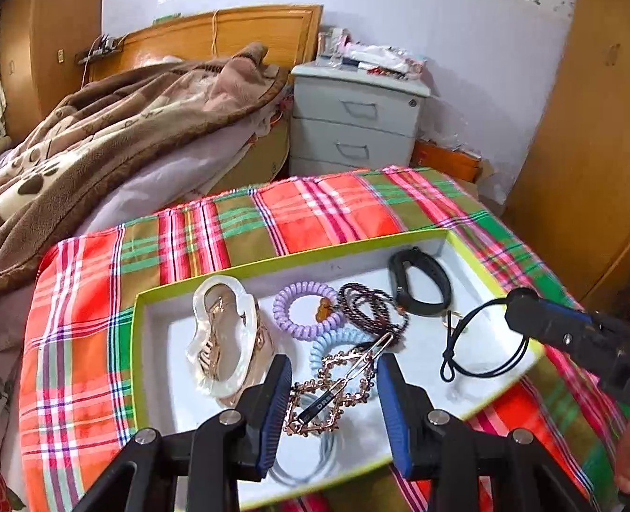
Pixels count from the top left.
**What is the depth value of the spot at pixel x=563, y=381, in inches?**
7 inches

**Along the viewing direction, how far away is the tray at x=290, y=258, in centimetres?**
22 centimetres

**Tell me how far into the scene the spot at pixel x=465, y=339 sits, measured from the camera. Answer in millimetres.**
206 millimetres

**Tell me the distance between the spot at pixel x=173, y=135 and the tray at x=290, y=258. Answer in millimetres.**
436 millimetres

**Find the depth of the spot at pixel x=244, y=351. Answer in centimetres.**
15 centimetres

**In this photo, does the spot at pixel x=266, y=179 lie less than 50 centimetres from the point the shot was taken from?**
nope

